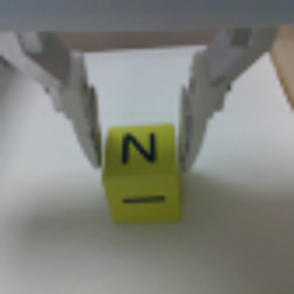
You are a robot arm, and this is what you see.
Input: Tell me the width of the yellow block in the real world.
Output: 32 mm
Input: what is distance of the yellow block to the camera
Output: 162 mm
